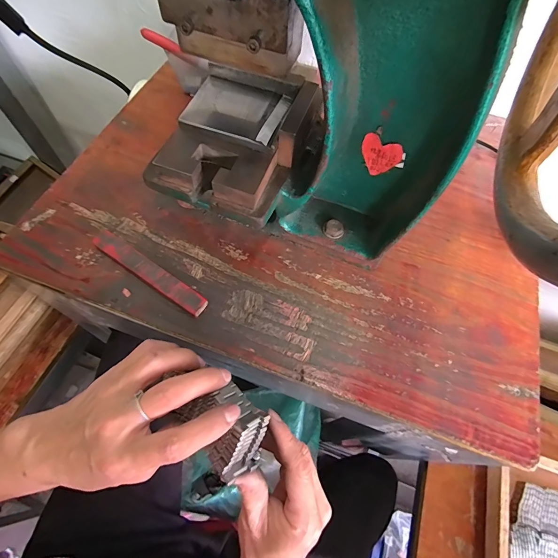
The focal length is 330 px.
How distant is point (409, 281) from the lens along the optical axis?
1.247 ft

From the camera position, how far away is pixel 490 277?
391 mm

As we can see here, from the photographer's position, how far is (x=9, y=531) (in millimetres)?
595

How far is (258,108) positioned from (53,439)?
0.322 m

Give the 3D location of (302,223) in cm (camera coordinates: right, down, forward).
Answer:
(2.7, -6.5, 38.6)

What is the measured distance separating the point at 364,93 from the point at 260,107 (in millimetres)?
106

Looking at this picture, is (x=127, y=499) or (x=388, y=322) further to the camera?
(x=127, y=499)

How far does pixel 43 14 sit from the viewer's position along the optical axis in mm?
606

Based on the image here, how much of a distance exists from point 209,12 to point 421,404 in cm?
37.5

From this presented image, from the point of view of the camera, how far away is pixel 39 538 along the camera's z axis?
41.0cm

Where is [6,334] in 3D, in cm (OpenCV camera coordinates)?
(-41.0, 8.3, 49.8)

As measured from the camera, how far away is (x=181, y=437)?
0.609ft

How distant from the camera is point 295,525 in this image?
215 millimetres

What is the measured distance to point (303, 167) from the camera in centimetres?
34.5

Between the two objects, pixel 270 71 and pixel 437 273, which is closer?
pixel 270 71

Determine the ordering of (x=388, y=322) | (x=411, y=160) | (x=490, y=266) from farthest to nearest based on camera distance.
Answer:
(x=490, y=266) → (x=388, y=322) → (x=411, y=160)

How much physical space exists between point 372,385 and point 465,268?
187 mm

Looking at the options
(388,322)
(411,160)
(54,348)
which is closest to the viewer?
(411,160)

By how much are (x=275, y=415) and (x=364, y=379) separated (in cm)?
12.4

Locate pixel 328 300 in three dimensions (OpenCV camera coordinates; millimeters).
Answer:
(54, 24, 363)

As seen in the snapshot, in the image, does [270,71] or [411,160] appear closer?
[270,71]

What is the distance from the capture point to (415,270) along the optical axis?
38.9 centimetres

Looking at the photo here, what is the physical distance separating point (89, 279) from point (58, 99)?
2.768ft
